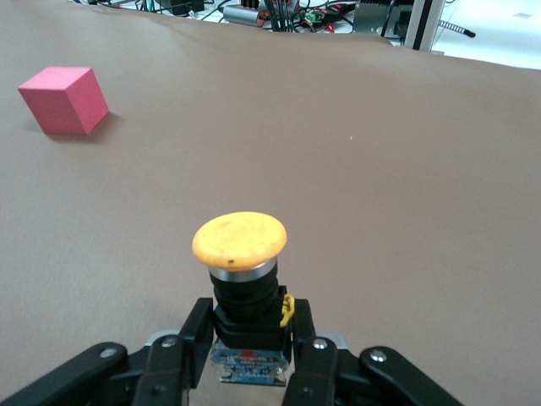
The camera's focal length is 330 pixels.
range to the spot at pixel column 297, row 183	32.3 centimeters
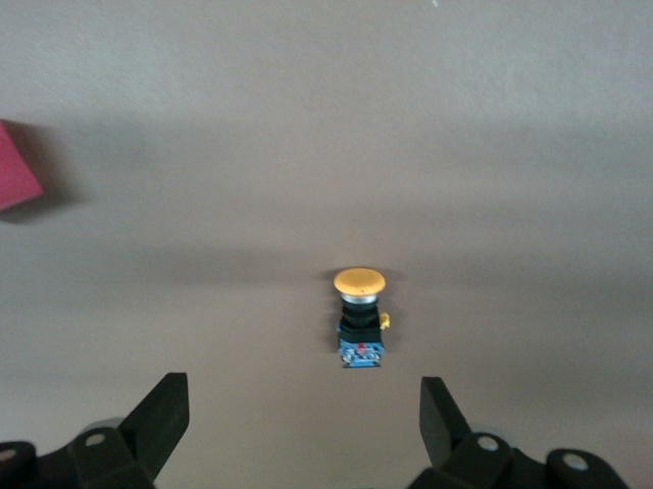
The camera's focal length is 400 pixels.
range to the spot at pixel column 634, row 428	37.5 centimeters
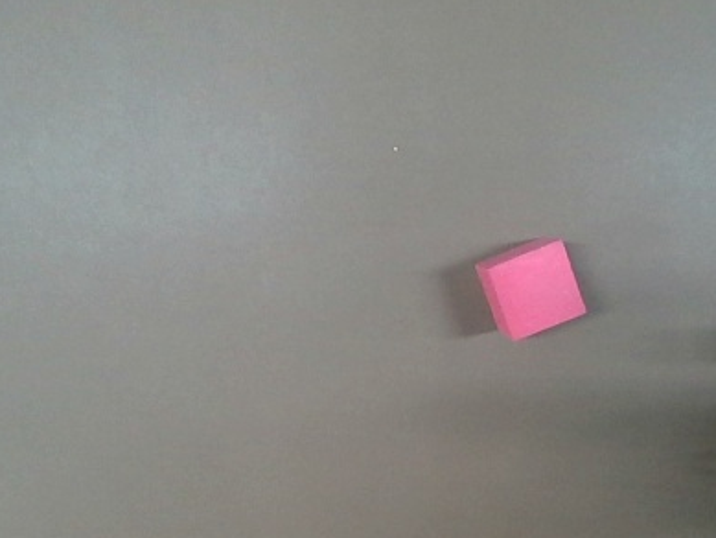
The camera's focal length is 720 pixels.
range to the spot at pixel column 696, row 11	57.6 centimeters
